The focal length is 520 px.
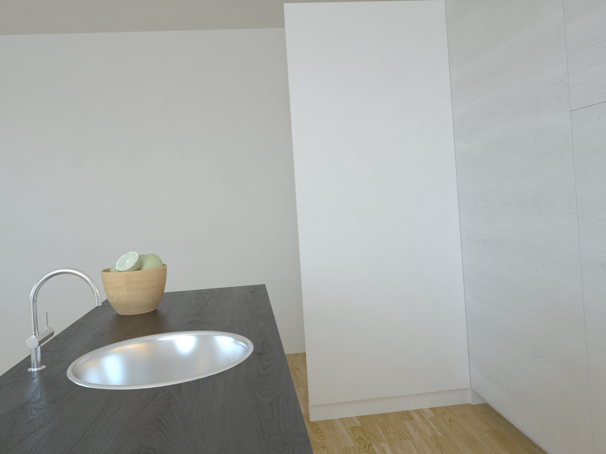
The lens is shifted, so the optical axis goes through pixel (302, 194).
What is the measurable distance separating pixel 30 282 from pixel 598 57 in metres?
4.06

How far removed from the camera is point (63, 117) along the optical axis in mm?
4142

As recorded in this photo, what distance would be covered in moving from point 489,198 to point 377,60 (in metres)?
1.02

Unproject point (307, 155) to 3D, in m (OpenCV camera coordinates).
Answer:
(0.03, -0.22, 3.00)

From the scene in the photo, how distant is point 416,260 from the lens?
3.06 meters

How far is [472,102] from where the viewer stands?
2.83 m

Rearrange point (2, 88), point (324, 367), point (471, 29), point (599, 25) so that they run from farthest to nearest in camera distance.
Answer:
point (2, 88), point (324, 367), point (471, 29), point (599, 25)

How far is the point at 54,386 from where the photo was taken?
3.33 ft

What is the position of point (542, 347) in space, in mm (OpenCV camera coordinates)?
(1054, 677, 2300)

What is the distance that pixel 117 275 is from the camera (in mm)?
1613

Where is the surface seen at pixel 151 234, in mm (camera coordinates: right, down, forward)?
(-1216, 325, 4211)

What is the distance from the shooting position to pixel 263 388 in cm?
93

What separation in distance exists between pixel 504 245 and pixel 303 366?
2021 millimetres

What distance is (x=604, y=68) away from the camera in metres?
1.81

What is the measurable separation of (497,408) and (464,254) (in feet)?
2.74

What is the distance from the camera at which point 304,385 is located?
11.8ft

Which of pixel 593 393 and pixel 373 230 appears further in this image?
pixel 373 230

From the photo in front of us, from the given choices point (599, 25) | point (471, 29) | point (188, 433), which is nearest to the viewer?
point (188, 433)

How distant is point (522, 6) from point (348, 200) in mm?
1324

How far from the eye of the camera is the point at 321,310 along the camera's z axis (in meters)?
2.99

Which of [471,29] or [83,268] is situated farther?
[83,268]

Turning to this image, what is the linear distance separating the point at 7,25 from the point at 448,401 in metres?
4.01

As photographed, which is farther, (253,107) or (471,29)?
(253,107)
